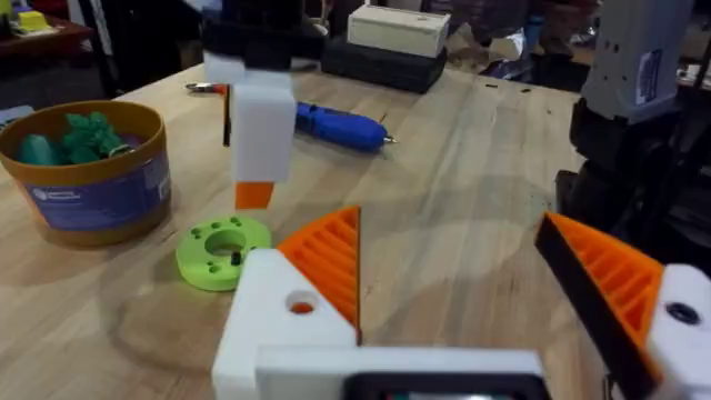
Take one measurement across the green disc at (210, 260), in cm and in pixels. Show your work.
Actual size ~ 8.6 cm
Endpoints: (190, 284), (248, 218)
Apparent size = sqrt((248 - 190)**2 + (284 - 218)**2) = 88 px
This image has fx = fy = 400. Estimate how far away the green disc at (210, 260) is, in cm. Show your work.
Depth = focal length * actual size / apparent size = 400 * 8.6 / 88 = 39.1 cm
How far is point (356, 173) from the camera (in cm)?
53.8
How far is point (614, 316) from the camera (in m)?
0.168
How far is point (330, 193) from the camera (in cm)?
49.7
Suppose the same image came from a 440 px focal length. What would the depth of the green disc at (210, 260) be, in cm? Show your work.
Depth = focal length * actual size / apparent size = 440 * 8.6 / 88 = 43.0 cm
